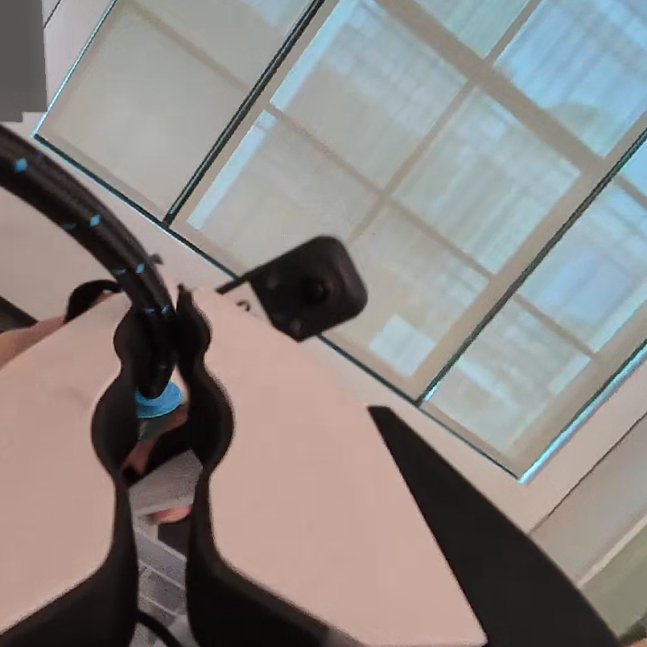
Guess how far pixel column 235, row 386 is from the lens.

9.9 centimeters

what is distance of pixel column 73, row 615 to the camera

6.3 centimeters

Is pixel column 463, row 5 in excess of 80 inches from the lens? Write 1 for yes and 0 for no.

1

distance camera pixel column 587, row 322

355.9 centimeters

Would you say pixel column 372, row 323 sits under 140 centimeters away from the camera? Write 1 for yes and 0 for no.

0

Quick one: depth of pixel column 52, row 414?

8.7 centimeters

